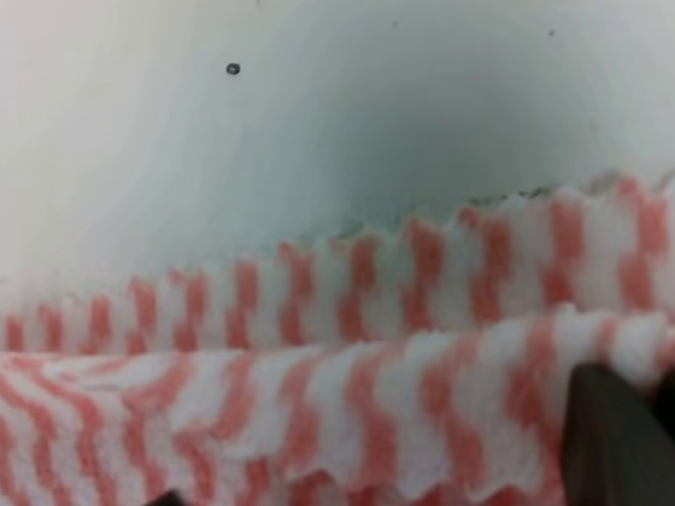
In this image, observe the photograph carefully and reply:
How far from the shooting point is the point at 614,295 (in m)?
0.138

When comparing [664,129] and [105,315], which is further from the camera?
[105,315]

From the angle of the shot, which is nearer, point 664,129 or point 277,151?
point 664,129

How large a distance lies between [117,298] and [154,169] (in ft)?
0.118

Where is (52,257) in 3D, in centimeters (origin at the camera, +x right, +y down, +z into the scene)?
(-7.9, 0.1, 20.3)

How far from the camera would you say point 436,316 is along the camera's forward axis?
0.150m

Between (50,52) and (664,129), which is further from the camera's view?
(50,52)

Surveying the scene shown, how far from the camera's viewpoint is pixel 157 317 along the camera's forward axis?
0.175 metres

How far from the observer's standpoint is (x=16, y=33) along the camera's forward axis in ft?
0.718

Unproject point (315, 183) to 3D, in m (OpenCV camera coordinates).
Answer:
(-0.005, -0.016, 0.173)

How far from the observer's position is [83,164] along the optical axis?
20.3cm

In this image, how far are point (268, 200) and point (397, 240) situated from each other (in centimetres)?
3.8

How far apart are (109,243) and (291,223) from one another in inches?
2.14

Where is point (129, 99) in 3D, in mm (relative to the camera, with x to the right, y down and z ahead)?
(-56, -41, 199)

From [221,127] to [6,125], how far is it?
0.074m

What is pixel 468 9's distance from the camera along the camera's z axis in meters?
0.163

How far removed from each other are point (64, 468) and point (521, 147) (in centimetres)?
12.8

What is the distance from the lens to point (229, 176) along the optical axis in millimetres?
184

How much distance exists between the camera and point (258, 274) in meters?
0.168

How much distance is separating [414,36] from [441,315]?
0.210 feet

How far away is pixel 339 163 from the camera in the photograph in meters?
0.171
